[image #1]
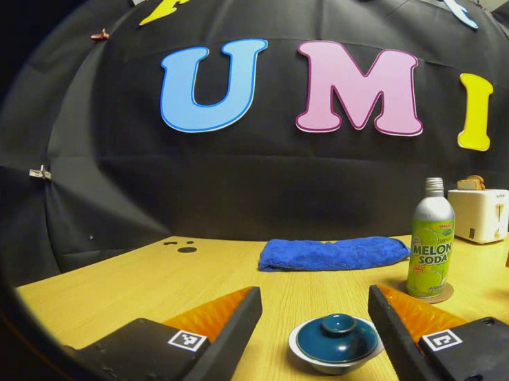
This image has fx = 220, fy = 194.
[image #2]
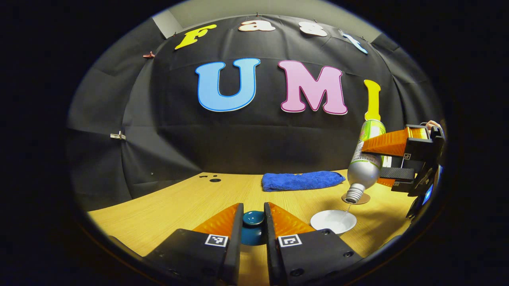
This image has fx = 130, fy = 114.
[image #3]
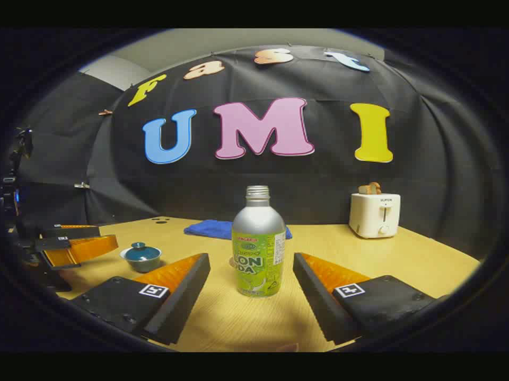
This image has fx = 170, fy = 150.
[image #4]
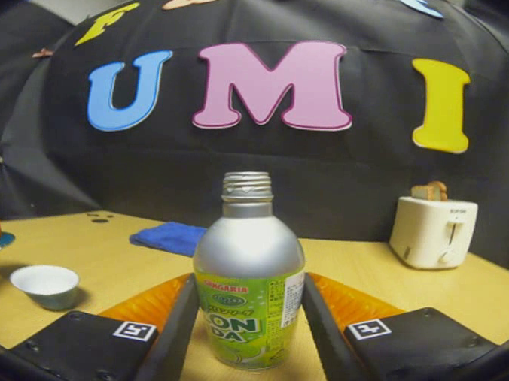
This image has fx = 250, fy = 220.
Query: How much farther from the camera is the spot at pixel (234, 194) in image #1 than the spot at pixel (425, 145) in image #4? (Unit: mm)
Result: 192
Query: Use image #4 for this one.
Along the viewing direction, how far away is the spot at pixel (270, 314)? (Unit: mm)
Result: 114
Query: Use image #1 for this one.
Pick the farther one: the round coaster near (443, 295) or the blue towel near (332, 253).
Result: blue towel
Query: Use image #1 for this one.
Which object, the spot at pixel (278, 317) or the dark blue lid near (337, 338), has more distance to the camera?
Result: spot at pixel (278, 317)
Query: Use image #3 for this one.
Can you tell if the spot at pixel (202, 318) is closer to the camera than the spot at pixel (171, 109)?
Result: Yes.
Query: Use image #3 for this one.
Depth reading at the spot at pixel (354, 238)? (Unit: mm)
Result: 429
